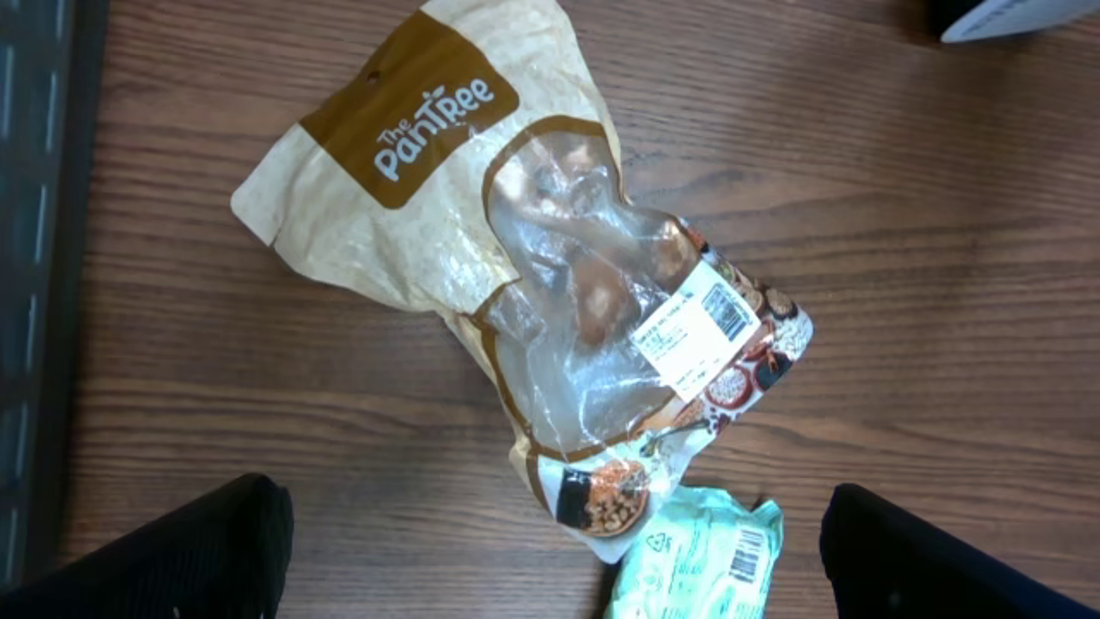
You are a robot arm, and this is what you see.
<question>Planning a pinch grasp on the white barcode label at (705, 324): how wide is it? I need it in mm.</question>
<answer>about 47 millimeters</answer>
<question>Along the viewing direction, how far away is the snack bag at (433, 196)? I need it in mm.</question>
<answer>about 198 millimeters</answer>
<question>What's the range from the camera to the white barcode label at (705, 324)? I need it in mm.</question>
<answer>about 232 millimeters</answer>
